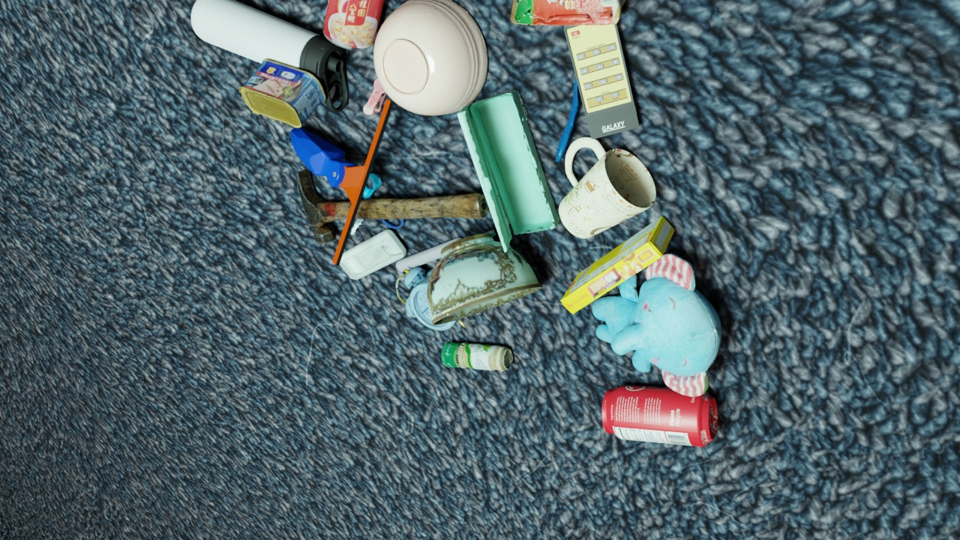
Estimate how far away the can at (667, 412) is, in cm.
93.8
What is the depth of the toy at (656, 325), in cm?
87.0
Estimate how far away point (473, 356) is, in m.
1.05
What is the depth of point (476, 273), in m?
0.89
